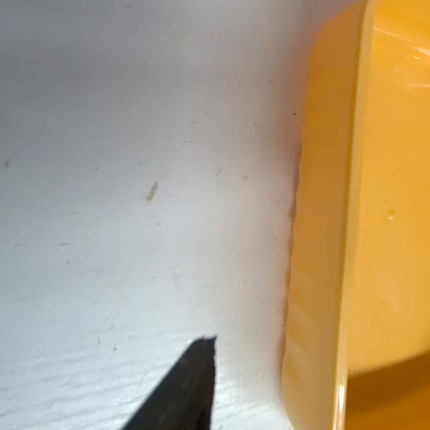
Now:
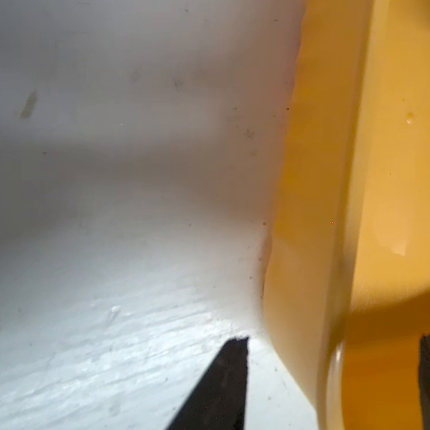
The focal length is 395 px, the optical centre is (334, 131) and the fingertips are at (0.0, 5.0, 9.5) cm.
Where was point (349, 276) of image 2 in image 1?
[349, 339]
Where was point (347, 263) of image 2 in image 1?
[348, 326]
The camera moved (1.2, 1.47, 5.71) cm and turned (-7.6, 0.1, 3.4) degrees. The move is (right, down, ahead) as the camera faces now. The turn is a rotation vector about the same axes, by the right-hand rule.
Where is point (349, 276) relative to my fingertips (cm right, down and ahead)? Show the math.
Same point in image 1: (349, 339)
Lens distortion: small
Without the rotation = (349, 339) rotated by (7.6, -0.1, -3.4) degrees = (358, 275)
Shift in x = 358 − 349 = 9 px, too small to triangulate
Estimated depth ≈ 9.7 cm
Right of the camera ≈ 0.4 cm
Down from the camera ≈ 3.3 cm
From the fingertips = (right, down, depth) − fingertips = (0.4, 3.3, 9.7) − (0.0, 5.0, 9.5) = (0.4, -1.7, 0.2) cm
Between the fingers? maybe
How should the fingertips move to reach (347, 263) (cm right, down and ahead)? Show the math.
Same point in image 1: (348, 326)
Lens distortion: small
Without the rotation = (348, 326) rotated by (7.6, -0.1, -3.4) degrees = (356, 263)
Shift in x = 356 − 347 = 9 px, too small to triangulate
Estimated depth ≈ 9.6 cm
Right of the camera ≈ 0.3 cm
Down from the camera ≈ 3.0 cm
From the fingertips = (right, down, depth) − fingertips = (0.3, 3.0, 9.6) − (0.0, 5.0, 9.5) = (0.3, -2.0, 0.1) cm
Between the fingers? maybe
